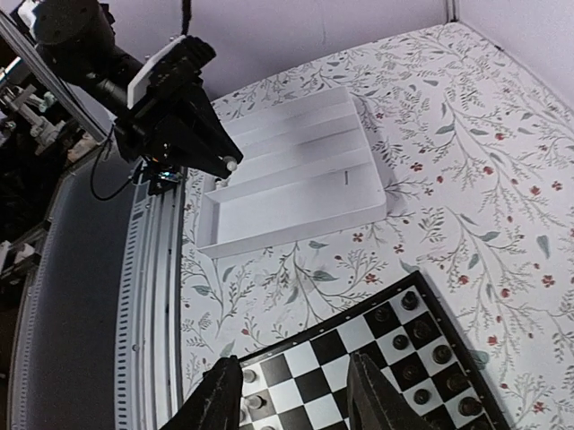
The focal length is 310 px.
Query: Tell me the distance from the viewpoint to point (84, 32). Measure in cm.
Result: 16.5
Query: So how much further back is point (286, 356) than point (209, 381), then in cm?
Result: 23.5
Query: closer one? point (64, 225) / point (134, 147)
Result: point (134, 147)
Query: If I'm looking through this camera, how far away is point (366, 194) in cm?
Result: 40.5
